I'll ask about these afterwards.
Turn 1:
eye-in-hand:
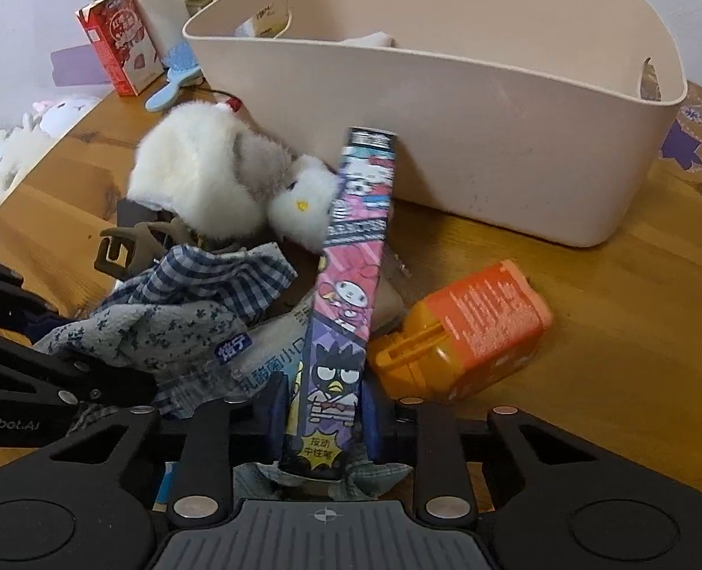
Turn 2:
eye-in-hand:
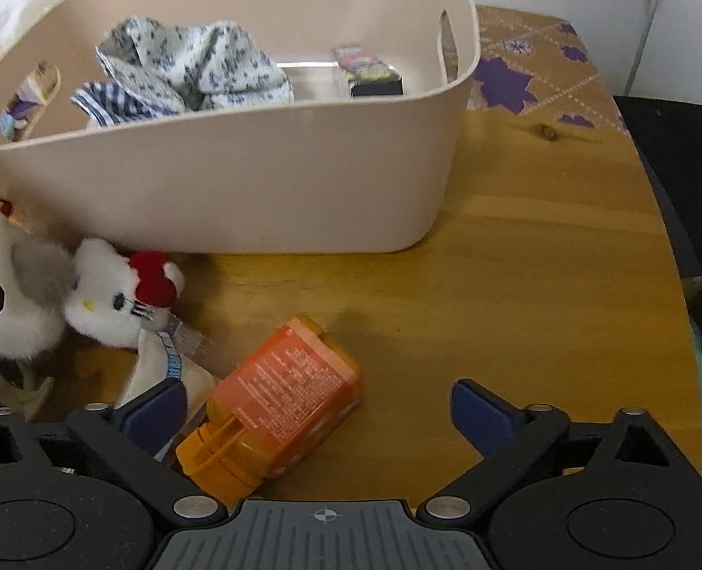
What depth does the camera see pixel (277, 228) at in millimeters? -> 200 mm
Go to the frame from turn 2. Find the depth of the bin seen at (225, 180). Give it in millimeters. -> 166 mm
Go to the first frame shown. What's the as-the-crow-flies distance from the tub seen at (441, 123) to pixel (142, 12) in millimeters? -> 406 mm
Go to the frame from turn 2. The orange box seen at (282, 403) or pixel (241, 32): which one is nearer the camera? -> the orange box seen at (282, 403)
